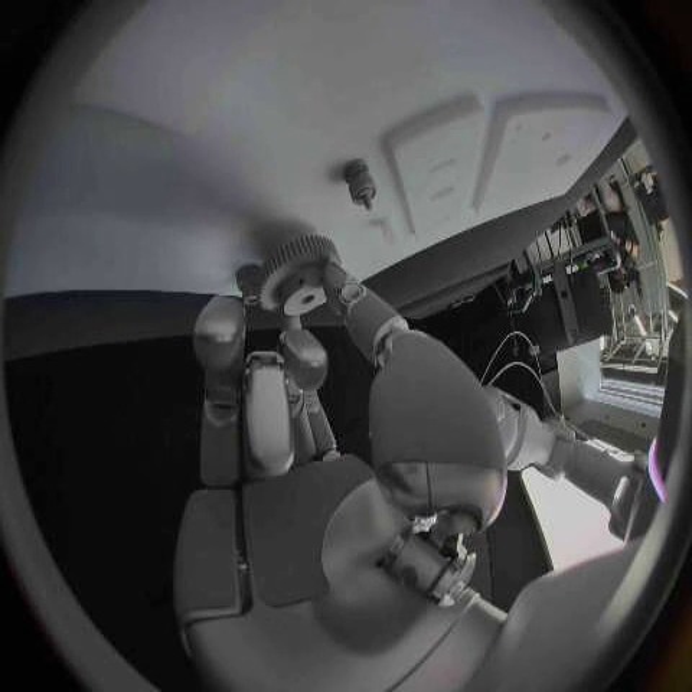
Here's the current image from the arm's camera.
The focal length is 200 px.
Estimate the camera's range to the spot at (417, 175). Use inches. 3.6
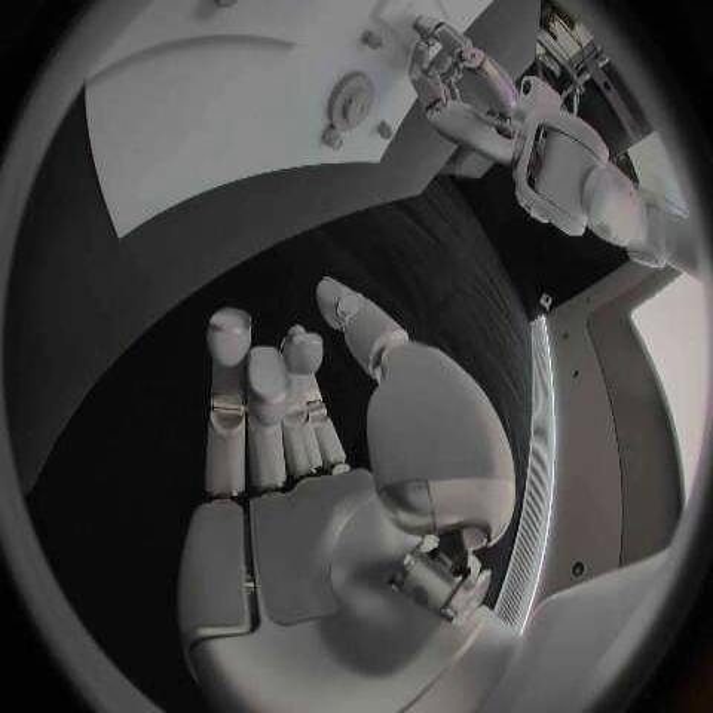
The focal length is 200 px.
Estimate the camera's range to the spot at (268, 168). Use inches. 6.8
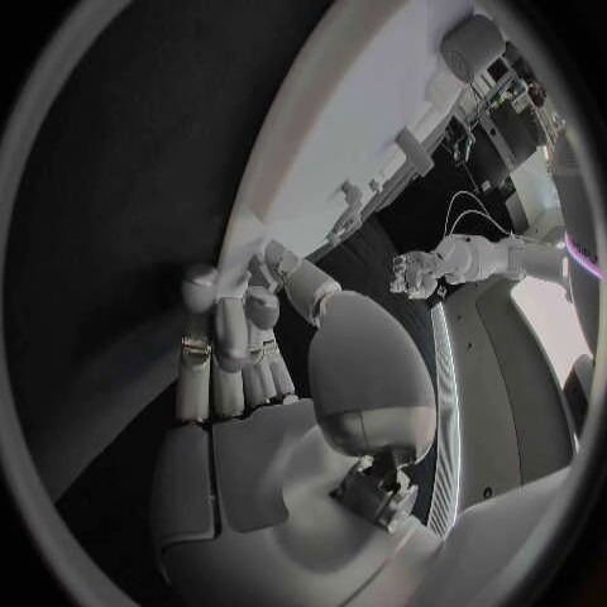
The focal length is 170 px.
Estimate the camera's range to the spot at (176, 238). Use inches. 2.5
